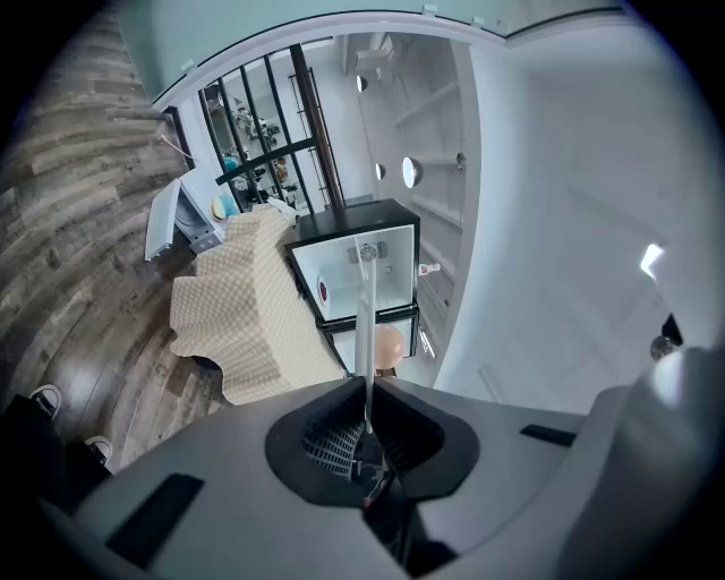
A string stretched from the surface at (475, 169) to the surface at (332, 233) would measure 58.5in.
The picture puts the surface at (475, 169) at a depth of 44.4in.
The vector from the surface at (480, 308) to the surface at (236, 246) has a length of 109.6in.
Comparing how far the surface at (240, 317) and the surface at (332, 233) are from the camera, the nearer is the surface at (240, 317).
Comparing the surface at (341, 250) and the surface at (480, 308), the more distant object is the surface at (480, 308).
The surface at (264, 214) lies at a distance from the surface at (240, 317) of about 14.0in.
In this image, the depth of the surface at (264, 214) is roughly 20.1in.
From the viewpoint of this photo, the surface at (236, 246) is 16.8in away.
